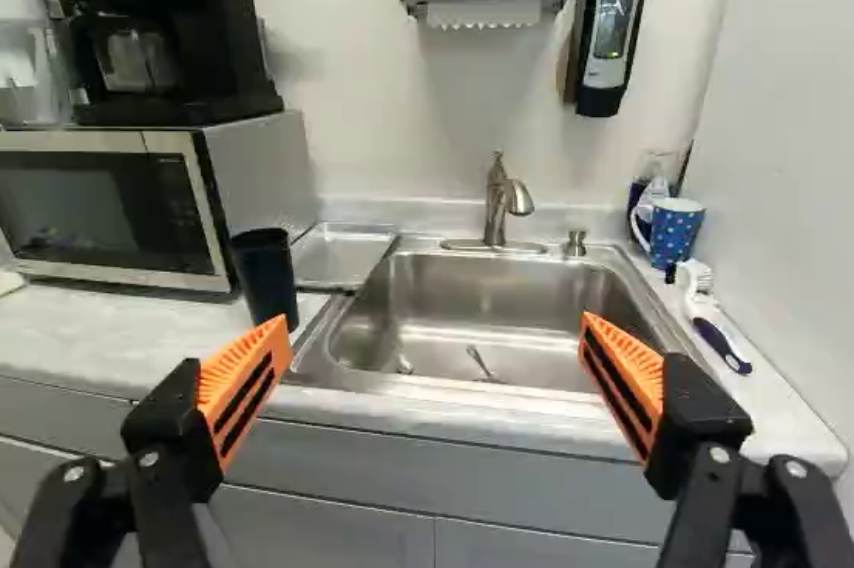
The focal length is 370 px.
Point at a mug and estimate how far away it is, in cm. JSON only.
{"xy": [680, 216], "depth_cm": 72.0}
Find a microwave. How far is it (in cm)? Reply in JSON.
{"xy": [136, 206], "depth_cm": 61.9}
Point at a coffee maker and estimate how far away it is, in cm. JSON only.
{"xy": [158, 2], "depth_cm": 59.2}
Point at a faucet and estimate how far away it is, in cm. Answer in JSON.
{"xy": [507, 195], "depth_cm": 67.7}
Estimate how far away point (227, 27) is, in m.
0.643
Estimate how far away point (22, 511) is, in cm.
76.8
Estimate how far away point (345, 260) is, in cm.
84.3
